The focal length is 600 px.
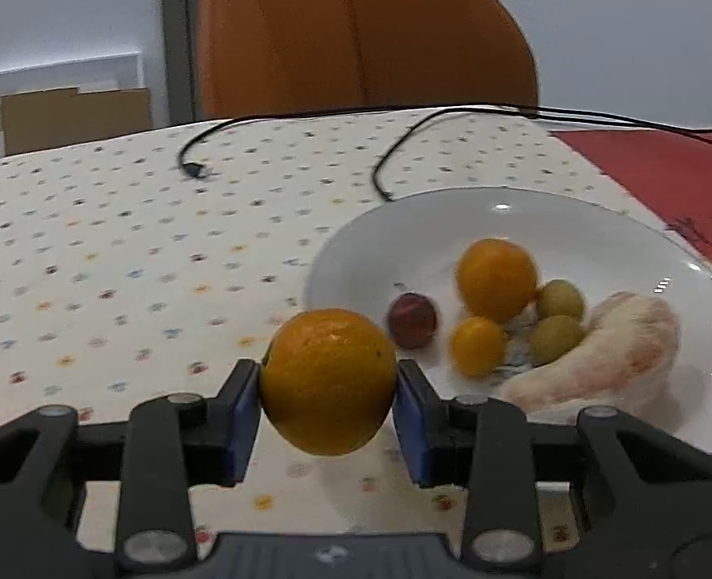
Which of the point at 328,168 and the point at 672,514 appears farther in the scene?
the point at 328,168

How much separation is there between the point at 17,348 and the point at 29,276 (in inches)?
2.57

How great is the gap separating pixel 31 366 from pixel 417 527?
0.192m

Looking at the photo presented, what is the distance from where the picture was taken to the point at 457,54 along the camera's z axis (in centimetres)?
71.8

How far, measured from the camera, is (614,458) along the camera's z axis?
0.082m

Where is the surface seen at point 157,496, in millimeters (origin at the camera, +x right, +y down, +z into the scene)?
(-26, 28, 72)

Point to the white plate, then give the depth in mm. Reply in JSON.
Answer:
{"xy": [704, 291], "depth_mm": 265}

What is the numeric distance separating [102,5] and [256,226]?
1399 mm

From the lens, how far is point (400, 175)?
1.406 feet

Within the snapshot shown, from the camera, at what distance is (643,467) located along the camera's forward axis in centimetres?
8.7

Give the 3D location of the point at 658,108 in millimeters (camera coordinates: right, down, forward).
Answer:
(588, -336, 999)

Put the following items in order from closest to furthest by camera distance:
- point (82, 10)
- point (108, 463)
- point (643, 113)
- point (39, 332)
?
point (108, 463) < point (39, 332) < point (643, 113) < point (82, 10)

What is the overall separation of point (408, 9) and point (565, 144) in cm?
32.4

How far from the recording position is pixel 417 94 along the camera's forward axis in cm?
72.2

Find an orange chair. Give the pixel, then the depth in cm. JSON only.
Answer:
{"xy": [361, 28], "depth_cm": 67.5}

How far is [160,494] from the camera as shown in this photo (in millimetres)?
73

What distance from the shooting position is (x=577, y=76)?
3.993 ft

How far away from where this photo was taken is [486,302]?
27.5 cm

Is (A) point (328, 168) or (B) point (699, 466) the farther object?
(A) point (328, 168)
